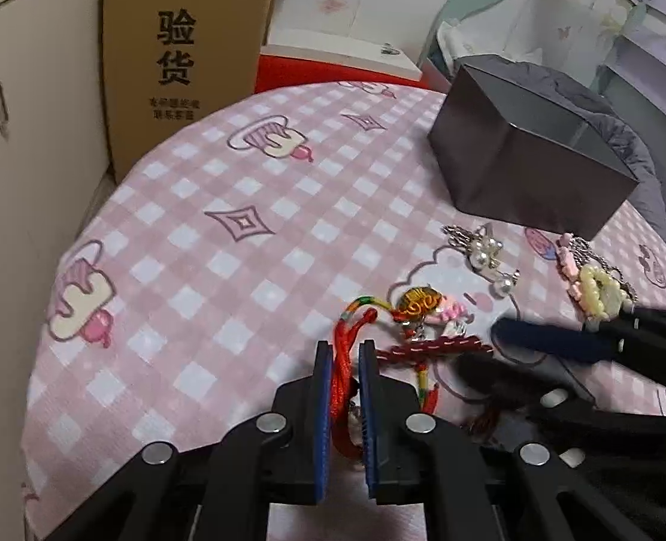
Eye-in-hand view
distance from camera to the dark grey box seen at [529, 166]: 193 millimeters.
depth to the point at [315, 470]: 70 millimeters.
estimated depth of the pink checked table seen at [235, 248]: 162 millimeters.
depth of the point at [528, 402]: 113 millimeters.
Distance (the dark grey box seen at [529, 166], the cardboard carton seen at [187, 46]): 927 millimeters.
